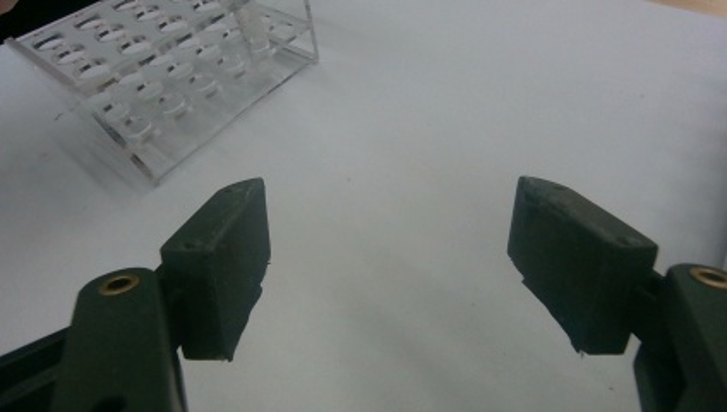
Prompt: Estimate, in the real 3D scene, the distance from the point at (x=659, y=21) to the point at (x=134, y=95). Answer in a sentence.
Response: From the point at (x=659, y=21) to the point at (x=134, y=95) it is 37 cm.

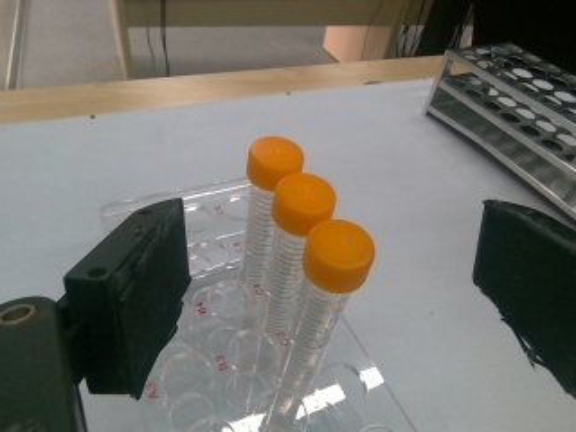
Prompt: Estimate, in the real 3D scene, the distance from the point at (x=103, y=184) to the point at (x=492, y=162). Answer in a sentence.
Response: From the point at (x=103, y=184) to the point at (x=492, y=162) it is 35 cm.

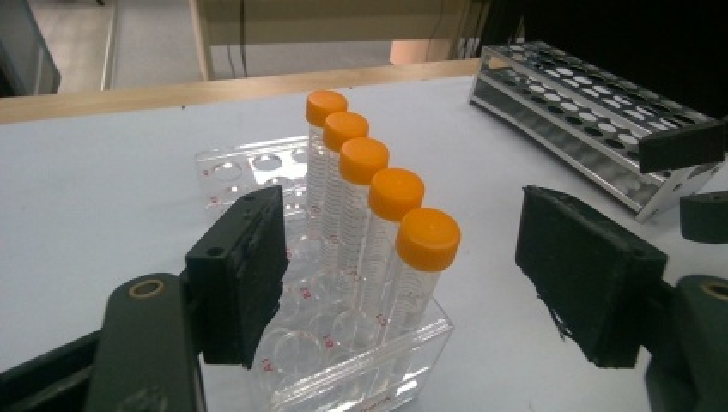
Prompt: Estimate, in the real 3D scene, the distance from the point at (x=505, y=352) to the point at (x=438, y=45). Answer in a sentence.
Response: From the point at (x=505, y=352) to the point at (x=438, y=45) it is 179 cm.

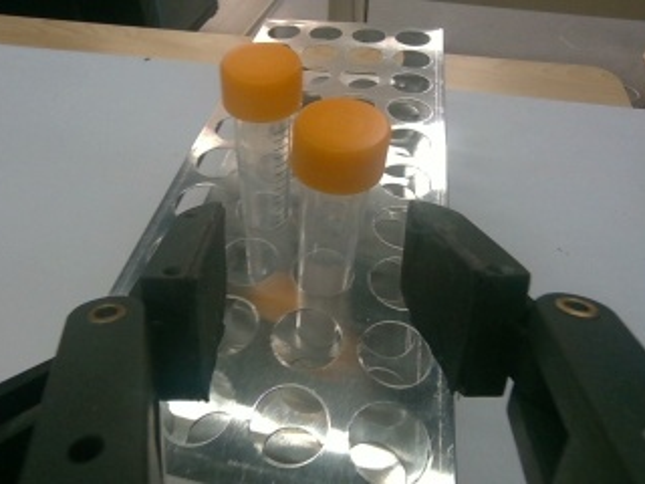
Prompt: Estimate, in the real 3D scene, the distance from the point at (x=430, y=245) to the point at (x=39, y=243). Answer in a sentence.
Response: From the point at (x=430, y=245) to the point at (x=39, y=243) it is 23 cm.

